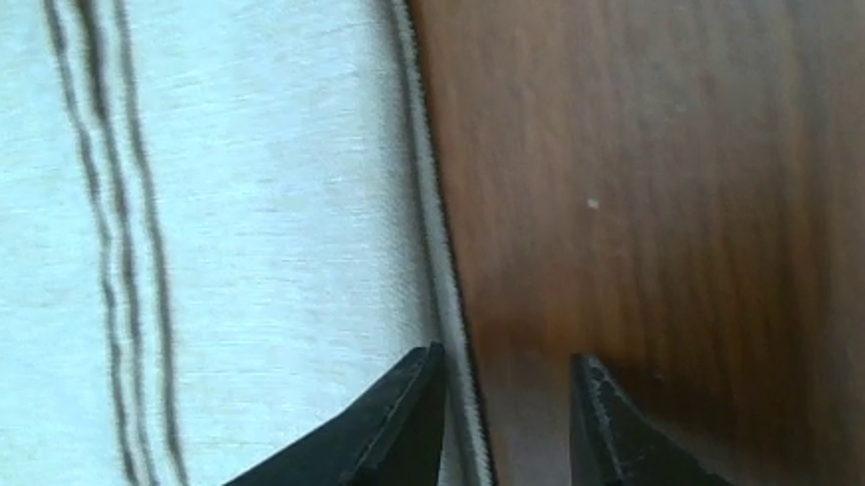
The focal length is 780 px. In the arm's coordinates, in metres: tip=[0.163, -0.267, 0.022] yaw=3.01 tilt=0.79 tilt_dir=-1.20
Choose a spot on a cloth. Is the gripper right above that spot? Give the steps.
Cloth: at (175, 217)
Going straight down, the gripper lands at: (529, 355)
Error right in the image ~ -0.093 m
Error up in the image ~ 0.023 m
Image right, in the arm's axes = (cos(yaw), sin(yaw)) = (cos(3.01), sin(3.01)) = (-0.991, 0.131)
Image up, in the arm's axes = (-sin(yaw), cos(yaw)) = (-0.131, -0.991)
Move = error right * image right + error up * image up = -0.093 * (-0.991, 0.131) + 0.023 * (-0.131, -0.991) = (0.089, -0.035) m
Goal = tip + move = (0.163, -0.267) + (0.089, -0.035) = (0.252, -0.302) m
Distance to move = sqrt(0.089**2 + (-0.035)**2) = 0.096 m
Lined up (within 0.02 m)? 0.096 >= 0.02, so no
